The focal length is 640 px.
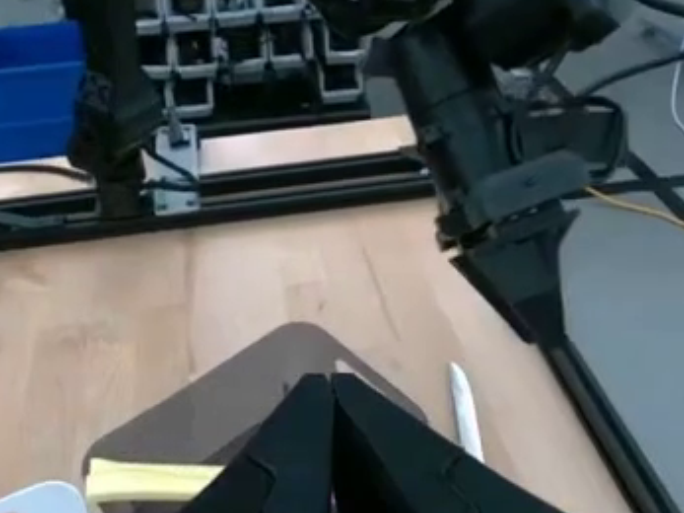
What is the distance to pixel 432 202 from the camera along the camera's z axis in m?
0.747

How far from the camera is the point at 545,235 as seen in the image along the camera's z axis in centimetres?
36.5

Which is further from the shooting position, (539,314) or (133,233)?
(133,233)

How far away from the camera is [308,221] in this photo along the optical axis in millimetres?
717

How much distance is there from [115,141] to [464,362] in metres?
0.394

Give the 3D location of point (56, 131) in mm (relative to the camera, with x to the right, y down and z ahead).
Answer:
(-1052, -462, 2254)

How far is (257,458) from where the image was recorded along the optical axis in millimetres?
71

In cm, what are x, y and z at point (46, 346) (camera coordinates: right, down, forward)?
(-27.8, 8.4, 56.5)

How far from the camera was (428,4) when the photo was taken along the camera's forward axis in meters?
0.370

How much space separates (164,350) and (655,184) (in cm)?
213.3

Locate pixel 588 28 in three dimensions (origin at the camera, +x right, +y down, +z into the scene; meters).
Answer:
(0.122, -0.114, 0.343)

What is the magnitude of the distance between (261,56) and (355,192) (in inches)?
75.59

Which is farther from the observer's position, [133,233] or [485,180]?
[133,233]

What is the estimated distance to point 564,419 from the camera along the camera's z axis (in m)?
0.511

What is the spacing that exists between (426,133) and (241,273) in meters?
0.312

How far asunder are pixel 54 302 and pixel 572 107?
492 mm

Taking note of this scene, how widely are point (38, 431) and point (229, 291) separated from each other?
222mm

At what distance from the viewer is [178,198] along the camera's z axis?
715 mm

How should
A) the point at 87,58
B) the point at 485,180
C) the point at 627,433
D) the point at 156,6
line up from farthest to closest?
the point at 156,6 > the point at 87,58 > the point at 627,433 > the point at 485,180

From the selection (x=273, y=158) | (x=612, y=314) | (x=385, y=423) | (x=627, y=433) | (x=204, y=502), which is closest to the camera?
(x=204, y=502)

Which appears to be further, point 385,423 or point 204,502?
point 385,423

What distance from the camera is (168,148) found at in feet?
2.559

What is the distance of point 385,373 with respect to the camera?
549 millimetres
